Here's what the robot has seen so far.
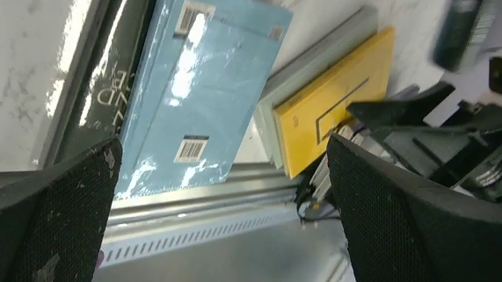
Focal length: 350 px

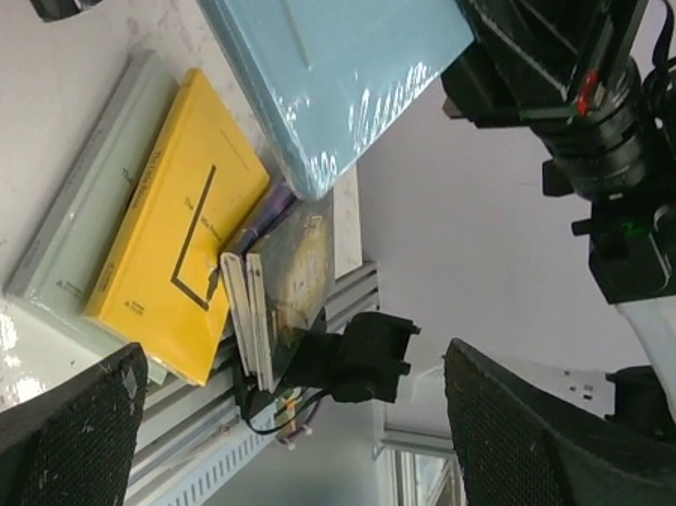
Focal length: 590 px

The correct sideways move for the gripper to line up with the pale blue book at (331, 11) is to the right.
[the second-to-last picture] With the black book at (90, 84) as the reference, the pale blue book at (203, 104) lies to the right in the picture.
